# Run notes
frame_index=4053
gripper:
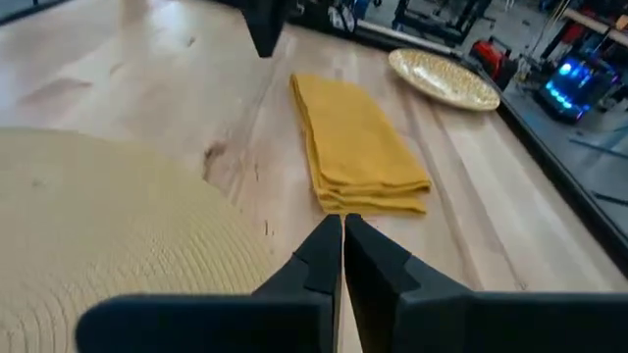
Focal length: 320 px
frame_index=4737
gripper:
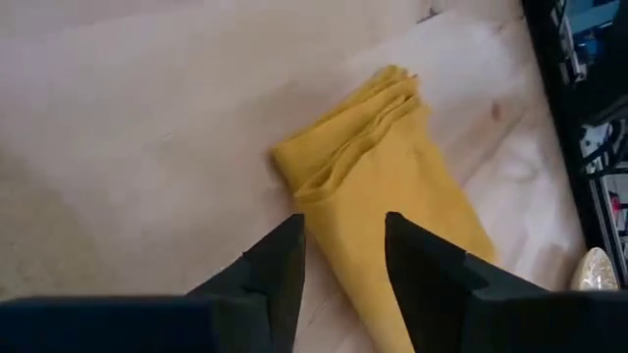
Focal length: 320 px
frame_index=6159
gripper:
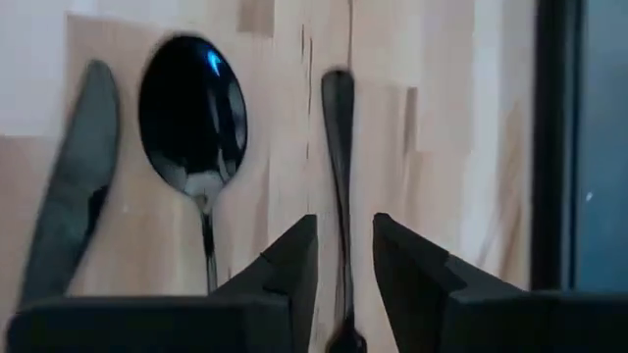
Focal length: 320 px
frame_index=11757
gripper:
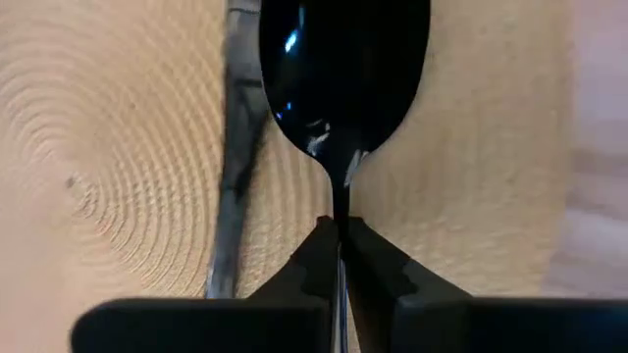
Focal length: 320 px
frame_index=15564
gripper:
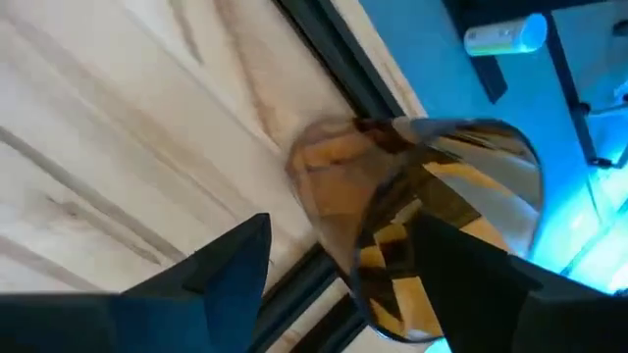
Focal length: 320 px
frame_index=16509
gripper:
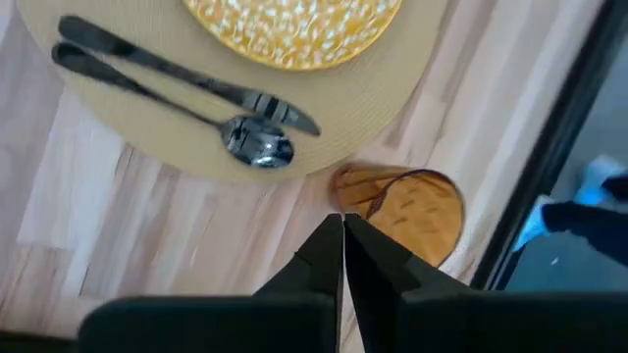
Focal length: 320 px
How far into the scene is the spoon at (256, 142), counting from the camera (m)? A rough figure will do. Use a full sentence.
Seen from the camera, the spoon at (256, 142) lies at a depth of 0.30 meters.

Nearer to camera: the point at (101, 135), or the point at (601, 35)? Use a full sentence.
Comparing how far the point at (101, 135) and the point at (601, 35) are from the camera, the nearer is the point at (101, 135).

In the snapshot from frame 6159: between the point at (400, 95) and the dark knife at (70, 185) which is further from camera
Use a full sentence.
Given the point at (400, 95) and the dark knife at (70, 185), the farther one from the lens is the point at (400, 95).

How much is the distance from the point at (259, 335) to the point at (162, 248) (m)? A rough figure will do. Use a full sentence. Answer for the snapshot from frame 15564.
Going straight from the point at (259, 335) to the point at (162, 248) covers 0.09 meters.

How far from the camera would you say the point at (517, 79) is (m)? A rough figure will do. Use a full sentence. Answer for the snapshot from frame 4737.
The point at (517, 79) sits 0.33 meters from the camera.

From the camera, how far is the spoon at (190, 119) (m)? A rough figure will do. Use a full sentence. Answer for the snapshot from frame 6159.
The camera depth at the spoon at (190, 119) is 0.13 meters.

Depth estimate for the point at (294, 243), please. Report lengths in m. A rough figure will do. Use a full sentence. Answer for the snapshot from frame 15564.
Measured from the camera, the point at (294, 243) is 0.22 meters away.

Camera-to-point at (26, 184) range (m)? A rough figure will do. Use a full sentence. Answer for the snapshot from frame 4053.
The photo places the point at (26, 184) at a depth of 0.22 meters.

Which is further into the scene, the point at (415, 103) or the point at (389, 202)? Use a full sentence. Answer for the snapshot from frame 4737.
Measured from the camera, the farther of the point at (415, 103) and the point at (389, 202) is the point at (415, 103).

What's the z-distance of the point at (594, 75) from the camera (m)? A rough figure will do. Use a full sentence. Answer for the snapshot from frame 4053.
The camera depth at the point at (594, 75) is 2.59 meters.

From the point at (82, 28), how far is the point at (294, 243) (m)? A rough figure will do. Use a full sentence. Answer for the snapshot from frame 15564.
distance from the point at (82, 28) to the point at (294, 243) is roughly 0.16 meters

